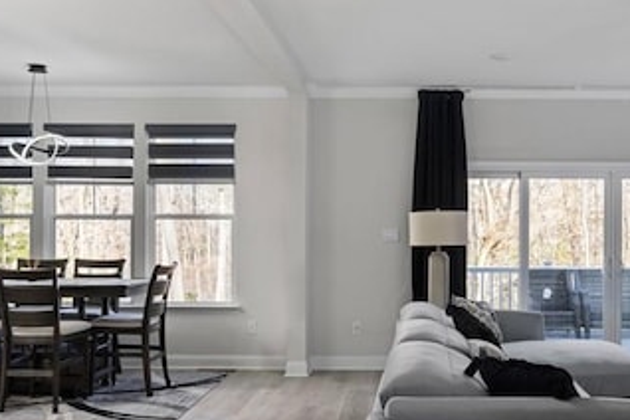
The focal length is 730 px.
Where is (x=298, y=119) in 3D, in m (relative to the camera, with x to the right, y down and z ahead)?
(-0.13, -0.81, 6.71)

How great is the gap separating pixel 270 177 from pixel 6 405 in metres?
2.86

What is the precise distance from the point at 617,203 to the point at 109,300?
187 inches

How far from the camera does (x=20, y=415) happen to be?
17.5 ft

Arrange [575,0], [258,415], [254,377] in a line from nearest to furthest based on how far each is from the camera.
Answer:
[575,0] < [258,415] < [254,377]

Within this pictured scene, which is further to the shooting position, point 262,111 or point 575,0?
point 262,111

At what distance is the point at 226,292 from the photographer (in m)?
7.12

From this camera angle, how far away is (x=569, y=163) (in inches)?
261

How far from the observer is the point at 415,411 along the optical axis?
2361 mm

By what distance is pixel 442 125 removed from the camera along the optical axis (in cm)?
664

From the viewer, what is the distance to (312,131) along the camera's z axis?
6.94m

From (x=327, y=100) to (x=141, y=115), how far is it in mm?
1786

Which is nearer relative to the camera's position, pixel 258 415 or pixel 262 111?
pixel 258 415

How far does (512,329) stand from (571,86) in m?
2.47

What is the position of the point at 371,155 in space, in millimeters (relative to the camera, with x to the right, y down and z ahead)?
(545, -511, 6870)

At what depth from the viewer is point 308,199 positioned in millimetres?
6761

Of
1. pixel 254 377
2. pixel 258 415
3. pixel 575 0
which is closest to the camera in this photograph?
pixel 575 0

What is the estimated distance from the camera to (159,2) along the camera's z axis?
4569 millimetres

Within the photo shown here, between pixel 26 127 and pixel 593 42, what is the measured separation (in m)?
5.23

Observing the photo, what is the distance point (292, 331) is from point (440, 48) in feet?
9.41

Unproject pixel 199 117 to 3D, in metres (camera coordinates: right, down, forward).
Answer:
(-1.07, -0.87, 7.16)

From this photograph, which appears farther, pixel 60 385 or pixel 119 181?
pixel 119 181

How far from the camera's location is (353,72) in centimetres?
626
